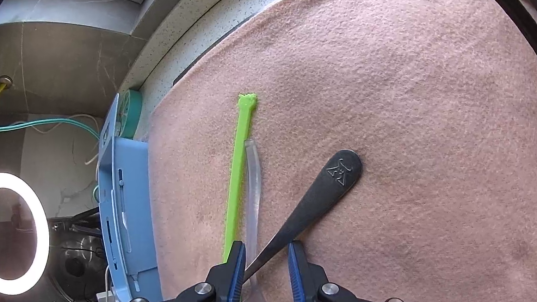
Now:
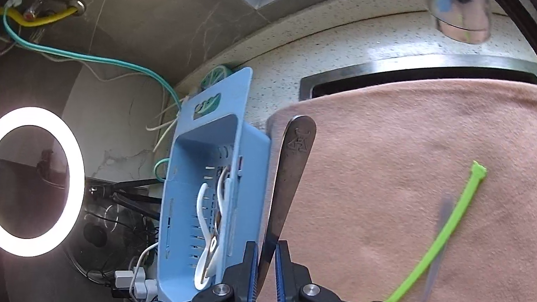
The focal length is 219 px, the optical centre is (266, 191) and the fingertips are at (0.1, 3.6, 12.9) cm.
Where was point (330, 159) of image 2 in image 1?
[171, 149]
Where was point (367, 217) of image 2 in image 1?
[196, 193]
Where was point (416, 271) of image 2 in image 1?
[227, 234]
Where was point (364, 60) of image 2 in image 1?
[212, 41]
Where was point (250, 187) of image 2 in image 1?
[134, 192]
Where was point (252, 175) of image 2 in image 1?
[135, 182]
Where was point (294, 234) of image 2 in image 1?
[164, 223]
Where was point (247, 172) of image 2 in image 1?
[127, 181]
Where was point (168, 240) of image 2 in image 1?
[113, 254]
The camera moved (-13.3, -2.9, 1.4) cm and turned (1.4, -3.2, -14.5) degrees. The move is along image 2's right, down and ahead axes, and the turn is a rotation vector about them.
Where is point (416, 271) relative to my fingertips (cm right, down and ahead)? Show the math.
Same point in image 1: (227, 234)
Lens distortion: too large to triangulate
Estimated depth: about 12.9 cm
Right of the camera: about 11.4 cm
Down from the camera: about 6.1 cm
From the fingertips = (right, down, depth) - fingertips = (11.4, 6.1, 12.9) - (0.1, 3.6, 12.9) = (11.3, 2.5, 0.0) cm
Between the fingers? no
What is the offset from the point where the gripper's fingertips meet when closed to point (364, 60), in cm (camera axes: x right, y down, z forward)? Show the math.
Same point in image 1: (212, 41)
Lens distortion: too large to triangulate
Estimated depth: about 22.4 cm
Right of the camera: about 12.6 cm
Down from the camera: about -17.0 cm
From the fingertips = (right, down, depth) - fingertips = (12.6, -17.0, 22.4) - (0.1, 3.6, 12.9) = (12.5, -20.6, 9.5) cm
Between the fingers? no
